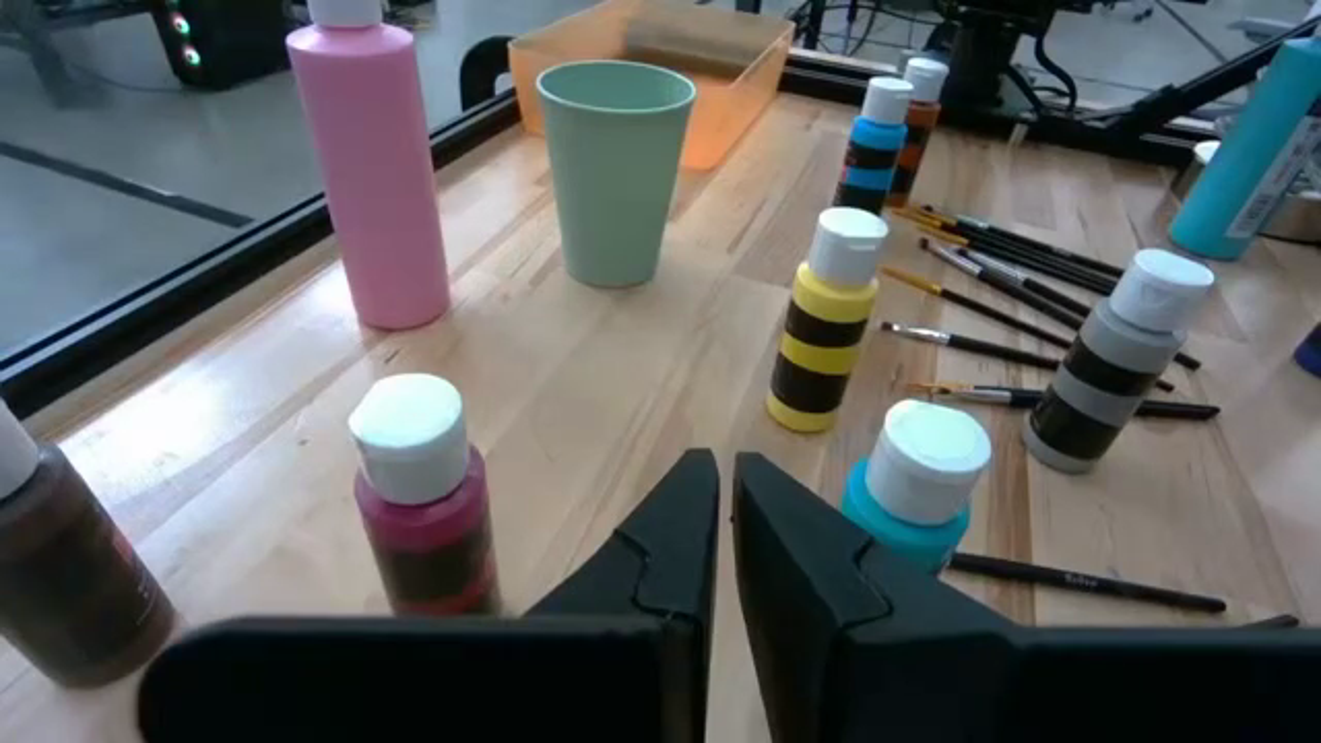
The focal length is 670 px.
Set the gripper width for the yellow-and-black banded bottle at pixel 828,316: how wide is it? -> 3.2 cm
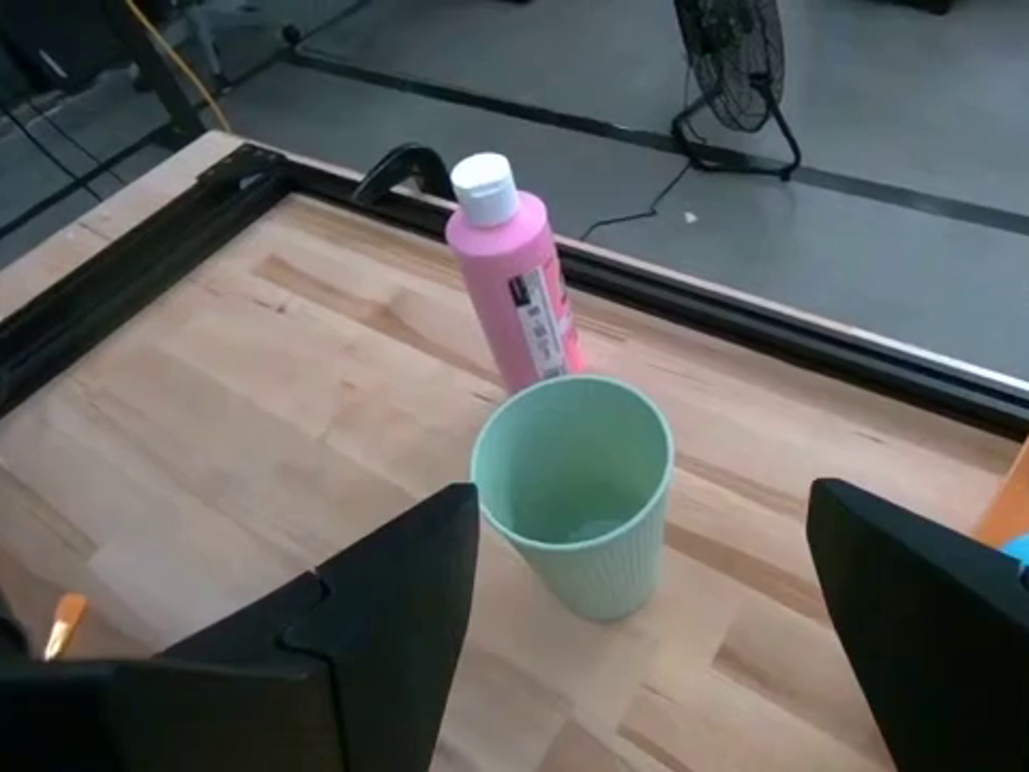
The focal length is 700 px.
Set the gripper width for the white cap at pixel 483,181: how wide is it? -> 2.7 cm
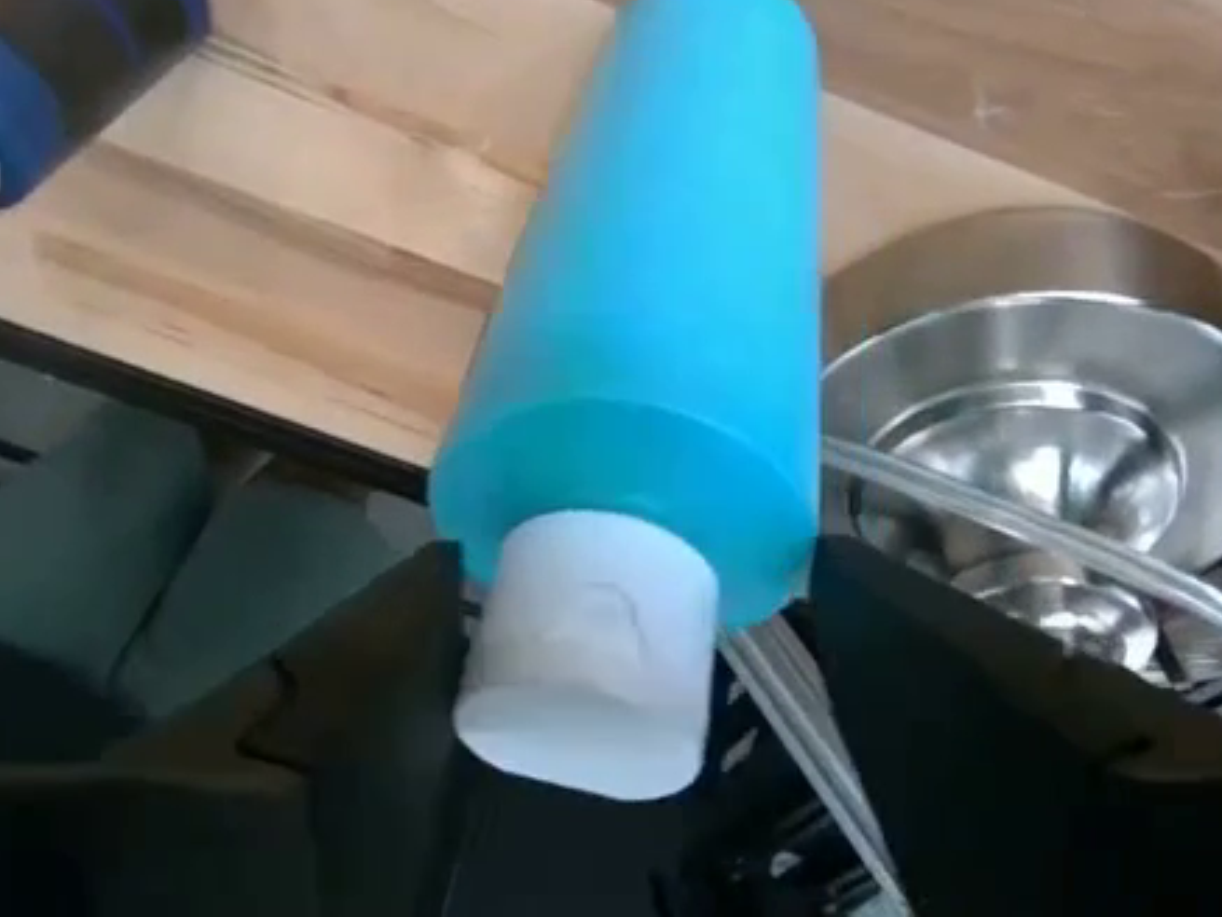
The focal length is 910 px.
Set the gripper width for the blue bottle at pixel 624,479: how wide is it? -> 4.4 cm
